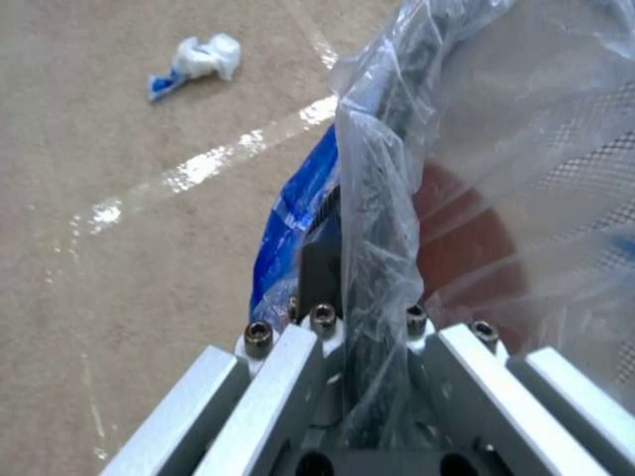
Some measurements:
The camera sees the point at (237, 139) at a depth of 24.4 inches.
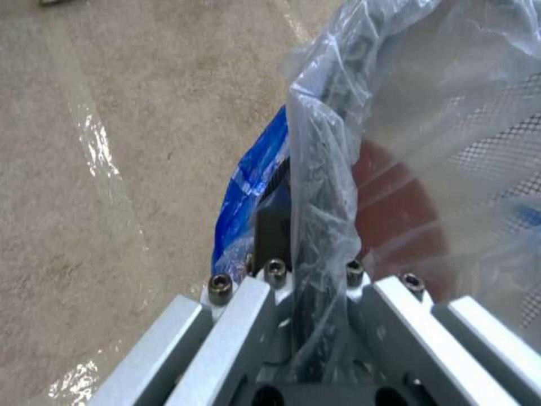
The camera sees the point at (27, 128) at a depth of 18.0 inches.
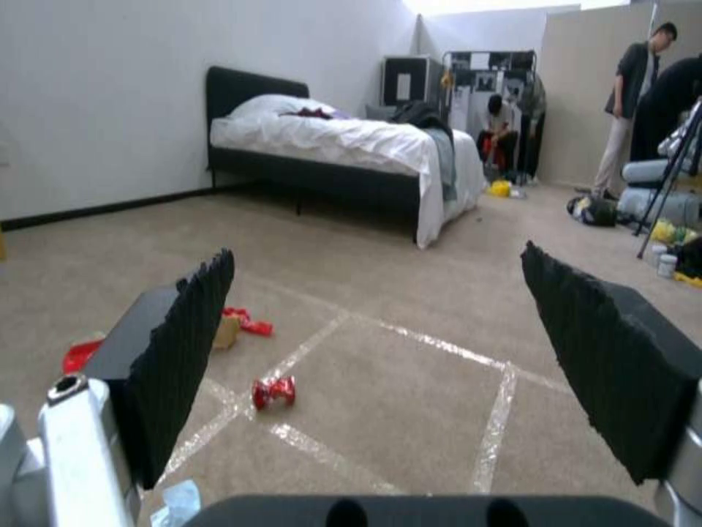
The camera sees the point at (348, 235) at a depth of 94.9 inches.
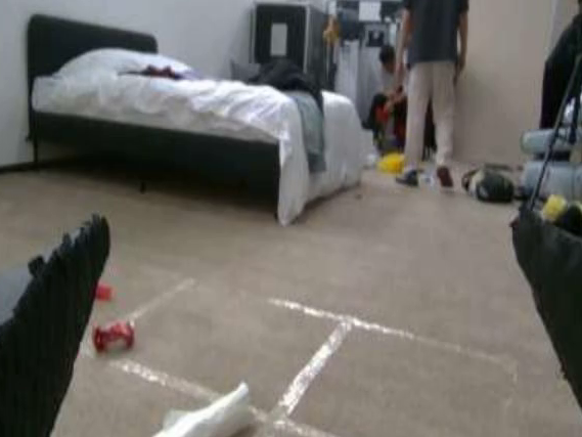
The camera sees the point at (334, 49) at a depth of 242.9 inches.
